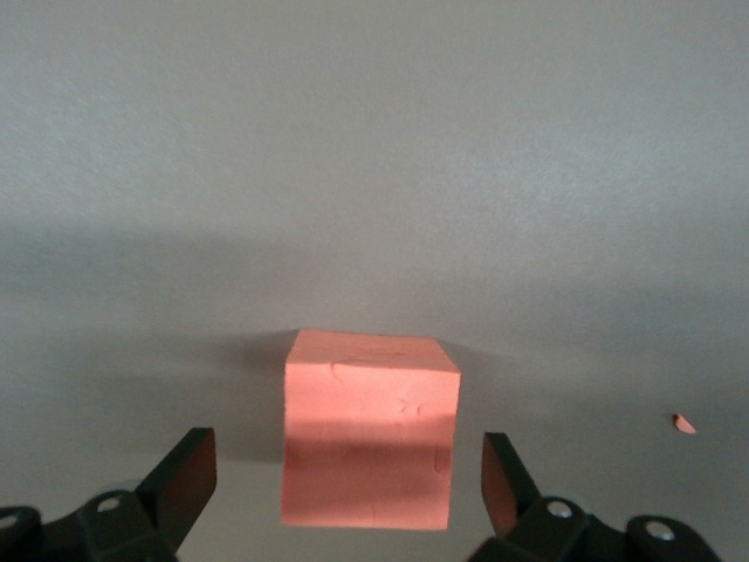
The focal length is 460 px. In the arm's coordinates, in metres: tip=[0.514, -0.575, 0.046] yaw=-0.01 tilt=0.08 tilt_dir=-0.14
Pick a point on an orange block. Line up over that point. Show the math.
Orange block: at (369, 434)
Where the gripper would land: (349, 457)
Offset right in the picture ~ 0.007 m
Offset up in the picture ~ 0.015 m
Picture right, in the arm's axes = (cos(yaw), sin(yaw)) = (cos(-0.01), sin(-0.01)) = (1.000, -0.010)
Picture up, in the arm's axes = (-sin(yaw), cos(yaw)) = (0.010, 1.000)
Move = offset right * picture right + offset up * picture up = 0.007 * (1.000, -0.010) + 0.015 * (0.010, 1.000) = (0.007, 0.015) m
Target = tip + move = (0.514, -0.575) + (0.007, 0.015) = (0.521, -0.560) m
Length of the move = sqrt(0.007**2 + 0.015**2) = 0.017 m
Lined up to begin with (within 0.02 m)? 0.017 < 0.02, so yes
